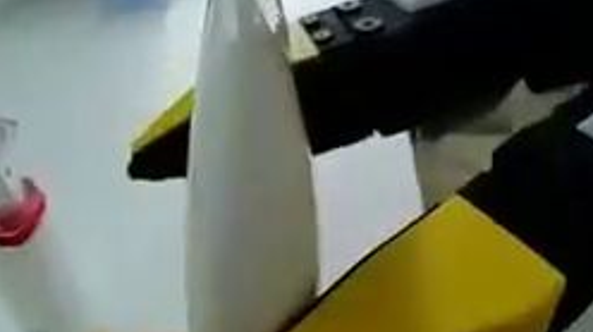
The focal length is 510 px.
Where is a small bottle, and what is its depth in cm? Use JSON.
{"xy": [8, 218], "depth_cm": 21.6}
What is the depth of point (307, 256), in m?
0.080
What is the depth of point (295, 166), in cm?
8.0
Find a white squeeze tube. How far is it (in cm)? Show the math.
Position in the image: (252, 228)
Opposite edges: (192, 124), (302, 124)
Span in pixels = 302 - 192 = 110 px
Actual span: about 1.8 cm
Depth = focal length * actual span / span in pixels = 510 * 1.8 / 110 = 8.3 cm
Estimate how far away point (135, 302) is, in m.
0.329
